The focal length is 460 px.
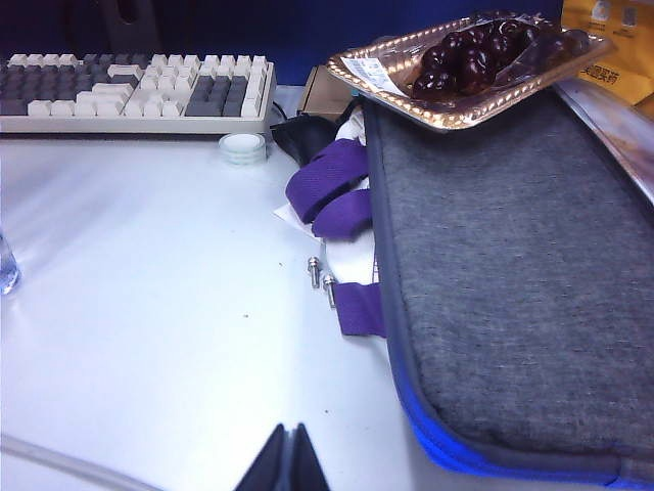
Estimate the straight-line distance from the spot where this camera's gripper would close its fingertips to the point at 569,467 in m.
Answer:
0.117

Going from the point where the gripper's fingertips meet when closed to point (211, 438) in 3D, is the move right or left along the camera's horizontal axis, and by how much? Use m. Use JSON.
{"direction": "left", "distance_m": 0.051}

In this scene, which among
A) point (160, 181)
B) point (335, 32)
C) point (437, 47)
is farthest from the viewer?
point (335, 32)

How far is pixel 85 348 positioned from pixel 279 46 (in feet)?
1.646

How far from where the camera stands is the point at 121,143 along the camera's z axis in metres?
0.502

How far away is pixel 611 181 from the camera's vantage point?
0.291 meters

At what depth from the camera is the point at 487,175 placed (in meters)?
0.306

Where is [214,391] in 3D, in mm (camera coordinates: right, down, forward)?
(-65, 80, 254)

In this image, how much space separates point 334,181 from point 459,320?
17.8 centimetres

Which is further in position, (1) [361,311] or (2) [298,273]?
(2) [298,273]

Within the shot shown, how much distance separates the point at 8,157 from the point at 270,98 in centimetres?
27.6

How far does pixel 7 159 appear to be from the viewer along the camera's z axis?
0.469 meters

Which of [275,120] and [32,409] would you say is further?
[275,120]

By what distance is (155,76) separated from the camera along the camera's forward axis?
53.7 centimetres

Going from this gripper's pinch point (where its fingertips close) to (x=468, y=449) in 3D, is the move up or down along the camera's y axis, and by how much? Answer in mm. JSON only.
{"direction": "down", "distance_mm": 34}

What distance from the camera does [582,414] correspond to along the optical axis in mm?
172

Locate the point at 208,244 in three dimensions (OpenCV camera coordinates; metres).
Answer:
(-0.096, 0.001, 0.361)

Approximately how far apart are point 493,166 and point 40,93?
0.475 m

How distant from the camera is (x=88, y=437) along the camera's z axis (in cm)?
23.1

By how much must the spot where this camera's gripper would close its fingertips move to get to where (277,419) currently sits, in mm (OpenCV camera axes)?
(-20, 53, 144)

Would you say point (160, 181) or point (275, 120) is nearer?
point (160, 181)

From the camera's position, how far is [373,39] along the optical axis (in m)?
0.631

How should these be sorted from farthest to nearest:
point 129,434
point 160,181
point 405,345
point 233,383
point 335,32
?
point 335,32 > point 160,181 > point 233,383 > point 129,434 > point 405,345

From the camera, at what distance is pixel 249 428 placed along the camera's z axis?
9.29 inches

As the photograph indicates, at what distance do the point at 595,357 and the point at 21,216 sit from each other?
42.2 cm

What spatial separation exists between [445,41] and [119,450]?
0.374 m

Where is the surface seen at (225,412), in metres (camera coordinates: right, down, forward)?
(-0.056, 0.088, 0.243)
